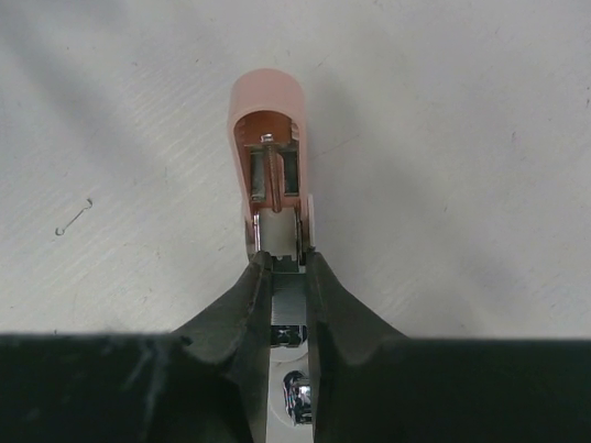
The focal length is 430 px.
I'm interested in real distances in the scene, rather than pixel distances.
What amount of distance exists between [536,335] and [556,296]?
1.8 cm

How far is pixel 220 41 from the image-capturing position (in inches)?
7.17

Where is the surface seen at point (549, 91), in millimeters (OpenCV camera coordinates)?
(108, -55, 179)

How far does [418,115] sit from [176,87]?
0.341ft

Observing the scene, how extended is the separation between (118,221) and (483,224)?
0.504 ft

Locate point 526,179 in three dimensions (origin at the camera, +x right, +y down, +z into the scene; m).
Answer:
(0.097, -0.018, 0.178)

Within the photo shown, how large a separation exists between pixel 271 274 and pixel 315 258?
1.8 centimetres

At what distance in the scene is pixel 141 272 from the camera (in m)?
0.18

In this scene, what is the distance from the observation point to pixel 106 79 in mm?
183

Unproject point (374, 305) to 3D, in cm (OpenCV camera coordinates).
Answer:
(3.3, 3.5, 17.8)

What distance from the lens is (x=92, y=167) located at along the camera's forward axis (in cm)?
18.2

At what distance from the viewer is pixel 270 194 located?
142mm

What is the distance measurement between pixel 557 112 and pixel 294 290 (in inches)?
5.28

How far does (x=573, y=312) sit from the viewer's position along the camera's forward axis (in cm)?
17.7

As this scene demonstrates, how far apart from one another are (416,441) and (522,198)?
17.3 cm

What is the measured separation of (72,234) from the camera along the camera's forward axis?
0.595 feet

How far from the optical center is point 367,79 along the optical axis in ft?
0.59

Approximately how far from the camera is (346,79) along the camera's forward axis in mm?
181
